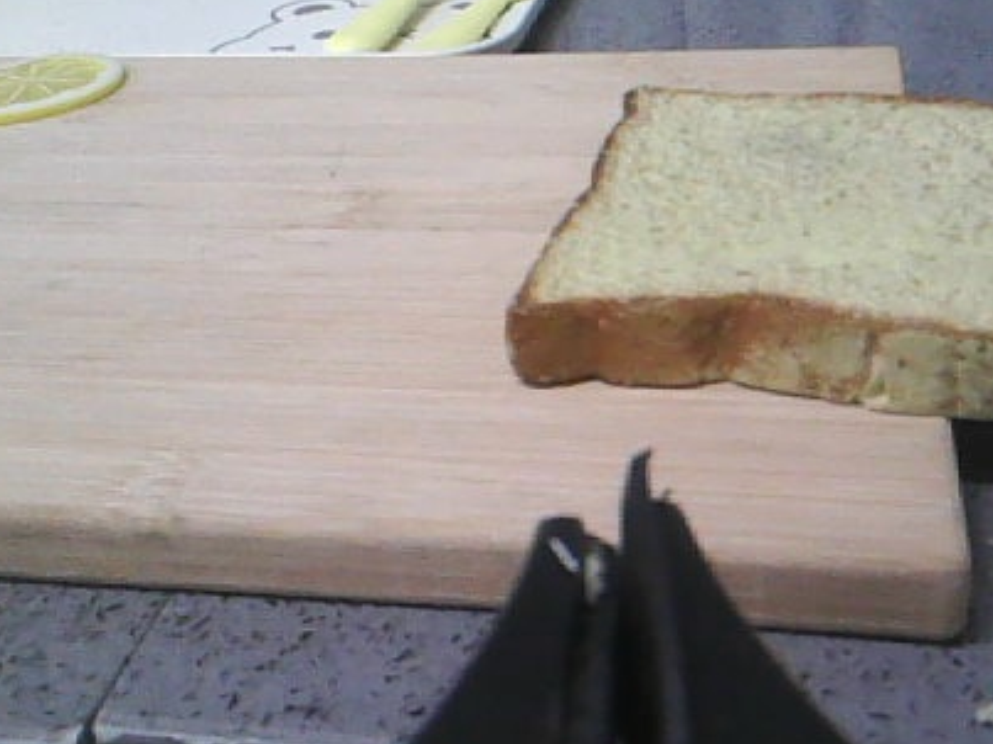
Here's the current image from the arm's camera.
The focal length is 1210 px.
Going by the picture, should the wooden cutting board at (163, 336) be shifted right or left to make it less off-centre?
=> right
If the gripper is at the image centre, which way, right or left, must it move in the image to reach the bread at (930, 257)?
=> right
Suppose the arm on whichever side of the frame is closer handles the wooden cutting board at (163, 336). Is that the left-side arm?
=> yes
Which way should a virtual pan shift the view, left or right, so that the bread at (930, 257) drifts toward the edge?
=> left
